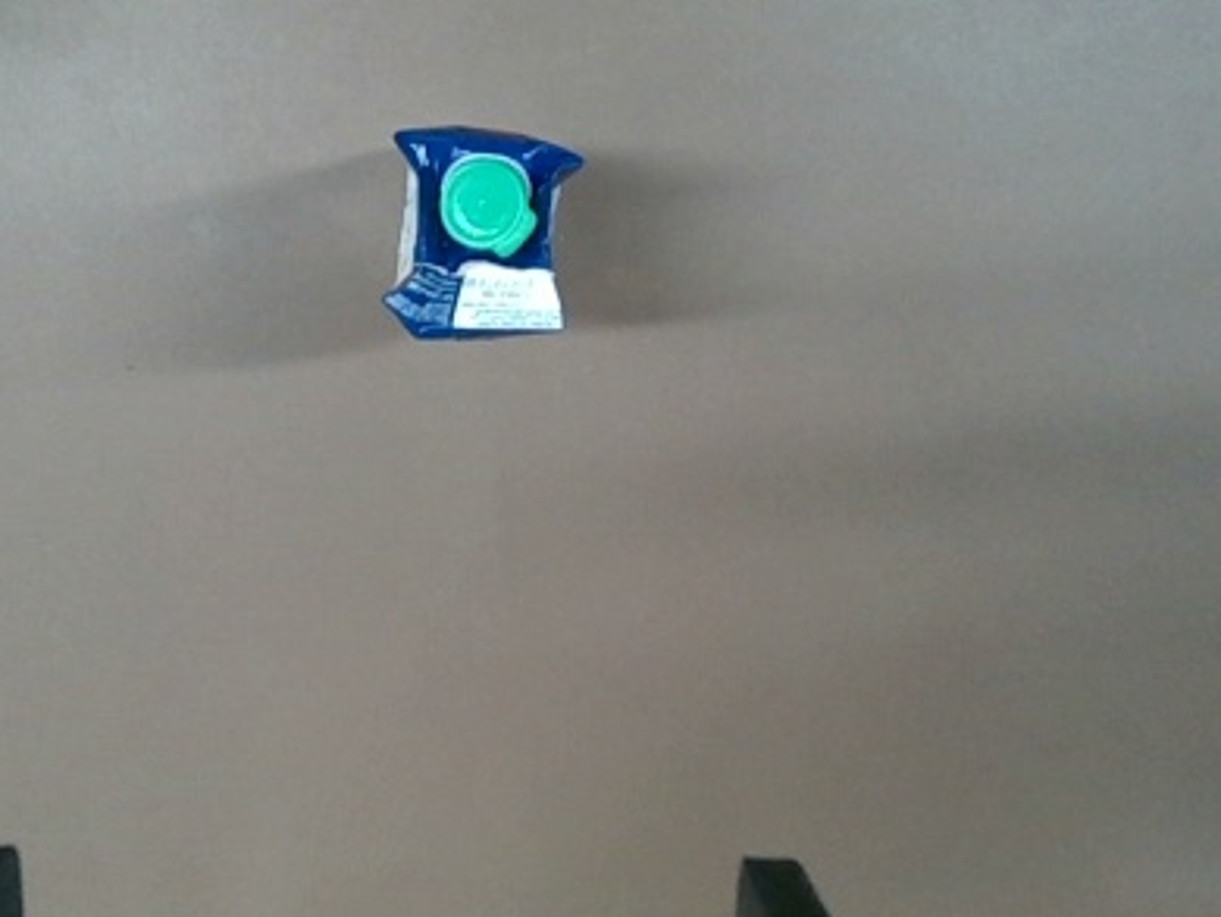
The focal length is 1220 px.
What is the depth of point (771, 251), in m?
0.62
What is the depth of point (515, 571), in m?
0.66
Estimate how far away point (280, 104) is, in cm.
60.2
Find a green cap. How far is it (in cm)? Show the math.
Position in the image: (486, 189)
Opposite edges: (488, 154), (488, 248)
Span in the image = 248 - 154 = 94 px
Actual span ≈ 3.2 cm
Distance = focal length × actual span / span in the image = 1220 × 3.2 / 94 = 41.5 cm
